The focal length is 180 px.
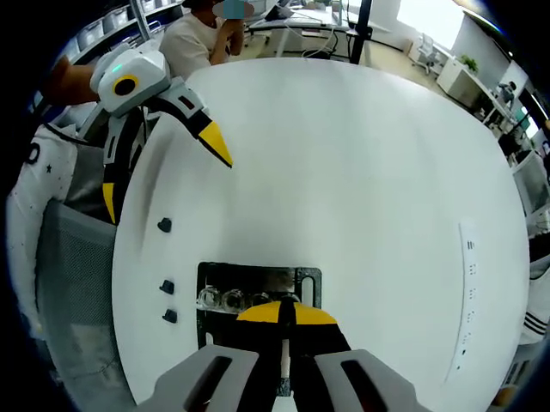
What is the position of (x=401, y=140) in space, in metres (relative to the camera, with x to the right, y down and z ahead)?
(0.207, -0.137, 0.250)

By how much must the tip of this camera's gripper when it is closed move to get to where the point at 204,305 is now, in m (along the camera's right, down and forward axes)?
(-0.074, 0.014, 0.010)

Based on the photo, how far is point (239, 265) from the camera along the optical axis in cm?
15.3

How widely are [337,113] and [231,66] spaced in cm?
32.9

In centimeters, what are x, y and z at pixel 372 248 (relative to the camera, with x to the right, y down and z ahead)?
(10.5, 3.6, 19.6)

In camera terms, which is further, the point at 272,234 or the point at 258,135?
the point at 258,135

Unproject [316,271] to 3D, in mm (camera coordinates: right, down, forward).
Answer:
(35, 57, 186)

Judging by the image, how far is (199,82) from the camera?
322 mm

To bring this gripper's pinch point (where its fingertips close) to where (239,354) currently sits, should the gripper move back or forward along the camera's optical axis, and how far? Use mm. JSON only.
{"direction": "back", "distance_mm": 74}

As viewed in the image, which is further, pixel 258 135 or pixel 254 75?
pixel 254 75

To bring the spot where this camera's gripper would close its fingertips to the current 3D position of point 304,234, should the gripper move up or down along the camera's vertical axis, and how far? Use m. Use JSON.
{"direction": "up", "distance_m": 0.043}

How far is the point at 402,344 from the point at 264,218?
247 mm

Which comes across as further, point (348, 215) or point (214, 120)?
point (214, 120)

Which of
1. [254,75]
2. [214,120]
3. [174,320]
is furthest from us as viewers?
[254,75]

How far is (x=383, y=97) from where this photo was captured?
291 mm

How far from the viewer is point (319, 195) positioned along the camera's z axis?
21.8cm

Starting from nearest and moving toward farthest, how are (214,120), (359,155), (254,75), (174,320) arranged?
(174,320) → (359,155) → (214,120) → (254,75)

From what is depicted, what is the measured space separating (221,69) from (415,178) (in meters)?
0.507

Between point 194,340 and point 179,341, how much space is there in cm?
2.6

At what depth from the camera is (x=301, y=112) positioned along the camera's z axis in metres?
0.266

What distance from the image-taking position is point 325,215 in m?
0.210

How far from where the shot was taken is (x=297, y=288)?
184 mm

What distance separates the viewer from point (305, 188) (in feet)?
0.726

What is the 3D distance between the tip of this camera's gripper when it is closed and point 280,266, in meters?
0.069

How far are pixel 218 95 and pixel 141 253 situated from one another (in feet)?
1.062

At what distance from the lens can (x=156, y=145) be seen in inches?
10.14

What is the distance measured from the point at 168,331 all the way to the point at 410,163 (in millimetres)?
431
